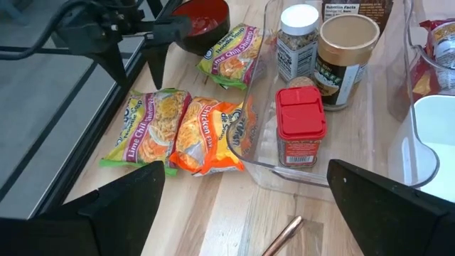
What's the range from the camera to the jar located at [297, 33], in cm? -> approximately 28cm
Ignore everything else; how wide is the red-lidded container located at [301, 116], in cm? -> approximately 5cm
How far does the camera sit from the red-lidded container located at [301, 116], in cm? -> approximately 24cm
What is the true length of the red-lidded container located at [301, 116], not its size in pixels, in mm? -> approximately 96mm
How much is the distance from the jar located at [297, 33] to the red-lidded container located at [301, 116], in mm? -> approximately 113mm
